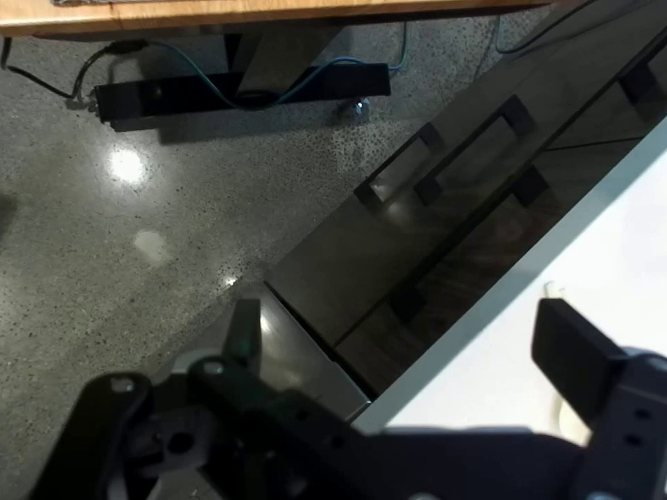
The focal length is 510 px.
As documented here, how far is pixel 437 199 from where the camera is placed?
2.393ft

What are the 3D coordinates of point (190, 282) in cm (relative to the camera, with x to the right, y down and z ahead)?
(-35.0, 8.1, 122.2)

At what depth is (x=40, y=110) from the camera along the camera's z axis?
1.101m

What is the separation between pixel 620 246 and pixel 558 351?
0.360m

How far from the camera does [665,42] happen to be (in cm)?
62.6

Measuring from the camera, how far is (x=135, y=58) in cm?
114.4

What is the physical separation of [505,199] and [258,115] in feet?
2.622

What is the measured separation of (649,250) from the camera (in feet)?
1.525

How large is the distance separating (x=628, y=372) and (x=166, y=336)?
1.213 m

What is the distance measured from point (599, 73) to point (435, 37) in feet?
2.323

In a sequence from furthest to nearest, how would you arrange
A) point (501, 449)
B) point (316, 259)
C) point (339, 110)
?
point (339, 110) > point (316, 259) > point (501, 449)

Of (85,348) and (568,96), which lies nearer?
(568,96)

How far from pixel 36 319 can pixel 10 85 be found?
52.7 centimetres

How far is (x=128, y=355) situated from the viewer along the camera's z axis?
120.1 cm

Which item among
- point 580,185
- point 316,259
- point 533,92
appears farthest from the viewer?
point 316,259

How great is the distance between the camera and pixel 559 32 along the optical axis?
1.056 m

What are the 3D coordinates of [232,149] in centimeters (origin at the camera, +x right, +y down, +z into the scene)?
(-24.5, -24.3, 122.0)

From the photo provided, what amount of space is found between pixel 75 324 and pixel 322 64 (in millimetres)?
835

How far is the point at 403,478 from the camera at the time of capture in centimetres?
7.5

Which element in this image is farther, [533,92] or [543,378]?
[533,92]

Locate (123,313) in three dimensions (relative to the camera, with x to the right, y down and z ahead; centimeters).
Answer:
(-50.3, 15.2, 118.9)

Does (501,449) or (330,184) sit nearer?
(501,449)

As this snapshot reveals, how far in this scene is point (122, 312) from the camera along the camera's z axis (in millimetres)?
1188
